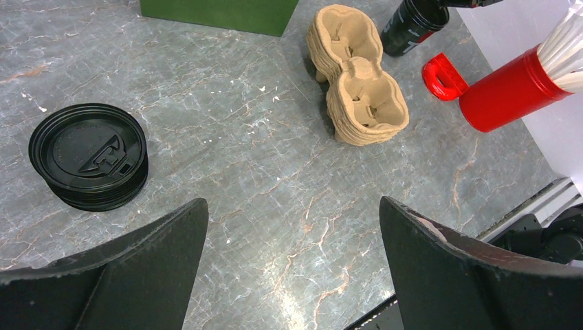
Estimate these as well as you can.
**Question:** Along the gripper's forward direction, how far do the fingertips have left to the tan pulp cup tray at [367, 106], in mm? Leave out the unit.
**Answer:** 283

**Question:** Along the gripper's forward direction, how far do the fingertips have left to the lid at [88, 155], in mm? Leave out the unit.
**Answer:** 108

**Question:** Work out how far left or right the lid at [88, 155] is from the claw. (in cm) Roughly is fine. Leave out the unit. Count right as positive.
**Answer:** -20

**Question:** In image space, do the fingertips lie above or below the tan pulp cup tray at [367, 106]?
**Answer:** below

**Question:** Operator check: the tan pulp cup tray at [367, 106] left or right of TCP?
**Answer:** right

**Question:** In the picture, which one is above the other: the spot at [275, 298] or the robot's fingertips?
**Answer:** the robot's fingertips

